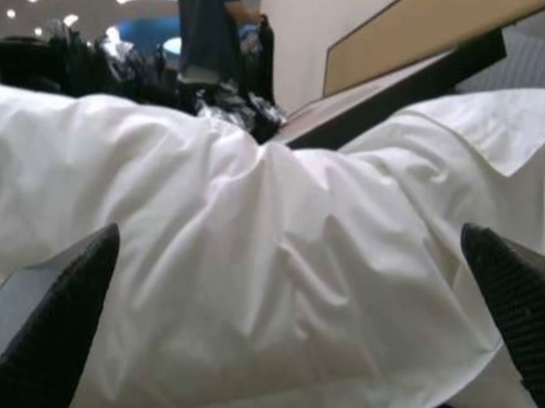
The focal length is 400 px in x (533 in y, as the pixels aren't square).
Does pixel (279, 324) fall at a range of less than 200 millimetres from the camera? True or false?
false
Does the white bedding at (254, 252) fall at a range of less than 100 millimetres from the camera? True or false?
false
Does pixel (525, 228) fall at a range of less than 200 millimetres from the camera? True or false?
false
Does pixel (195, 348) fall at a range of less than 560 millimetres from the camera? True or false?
true
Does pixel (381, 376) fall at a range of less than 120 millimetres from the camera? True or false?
false
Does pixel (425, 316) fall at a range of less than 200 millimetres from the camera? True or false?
false
